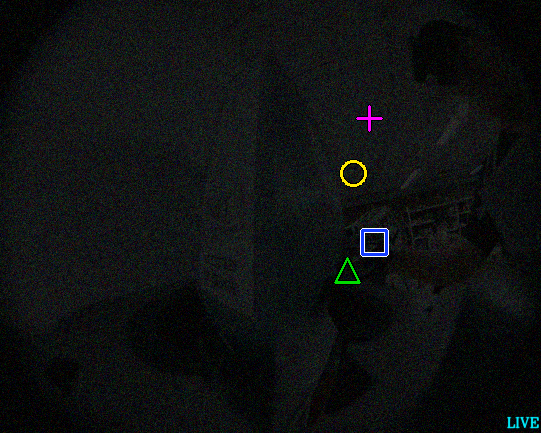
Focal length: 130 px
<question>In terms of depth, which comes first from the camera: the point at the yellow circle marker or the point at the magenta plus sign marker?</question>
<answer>point at the magenta plus sign marker</answer>
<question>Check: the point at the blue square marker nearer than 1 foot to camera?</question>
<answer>yes</answer>
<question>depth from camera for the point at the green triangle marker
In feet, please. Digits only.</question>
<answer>0.5</answer>
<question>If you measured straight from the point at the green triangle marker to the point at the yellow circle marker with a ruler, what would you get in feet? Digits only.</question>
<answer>11.5</answer>
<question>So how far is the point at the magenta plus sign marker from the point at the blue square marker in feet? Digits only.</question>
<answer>7.2</answer>
